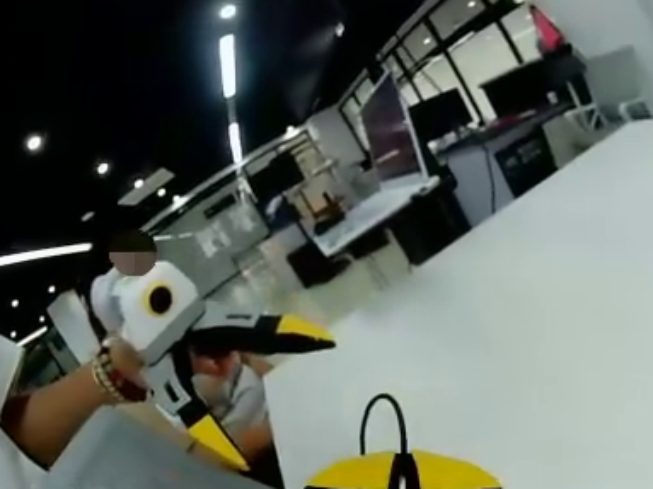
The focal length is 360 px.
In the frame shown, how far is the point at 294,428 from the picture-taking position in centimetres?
38.3

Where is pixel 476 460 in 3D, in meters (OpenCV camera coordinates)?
(0.100, 0.154, 0.206)

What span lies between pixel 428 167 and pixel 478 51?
369.1 cm

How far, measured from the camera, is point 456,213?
80.6 cm

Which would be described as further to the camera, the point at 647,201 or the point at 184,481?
the point at 647,201

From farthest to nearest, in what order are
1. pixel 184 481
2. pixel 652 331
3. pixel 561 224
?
1. pixel 561 224
2. pixel 184 481
3. pixel 652 331

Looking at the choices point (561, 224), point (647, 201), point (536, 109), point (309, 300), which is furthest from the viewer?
point (309, 300)

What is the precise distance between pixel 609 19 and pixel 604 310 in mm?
2296

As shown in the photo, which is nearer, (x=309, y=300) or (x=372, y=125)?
(x=372, y=125)

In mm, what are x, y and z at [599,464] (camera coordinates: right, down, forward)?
(158, 133, 140)

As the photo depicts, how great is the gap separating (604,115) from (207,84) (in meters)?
3.60

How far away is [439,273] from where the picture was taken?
21.75 inches

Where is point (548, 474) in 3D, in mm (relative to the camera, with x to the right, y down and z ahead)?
(132, 145, 159)

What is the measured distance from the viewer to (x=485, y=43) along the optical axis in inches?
127.27

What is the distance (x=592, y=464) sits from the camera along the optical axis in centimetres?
14.3

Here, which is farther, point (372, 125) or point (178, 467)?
point (372, 125)

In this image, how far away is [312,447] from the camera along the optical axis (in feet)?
1.08

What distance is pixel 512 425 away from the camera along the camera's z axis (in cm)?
21.5

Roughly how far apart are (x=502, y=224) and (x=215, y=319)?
0.51m

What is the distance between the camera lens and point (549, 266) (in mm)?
379

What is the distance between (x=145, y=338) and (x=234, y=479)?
15.6 centimetres

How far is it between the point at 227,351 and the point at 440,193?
62.2cm

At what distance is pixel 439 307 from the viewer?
1.484 ft
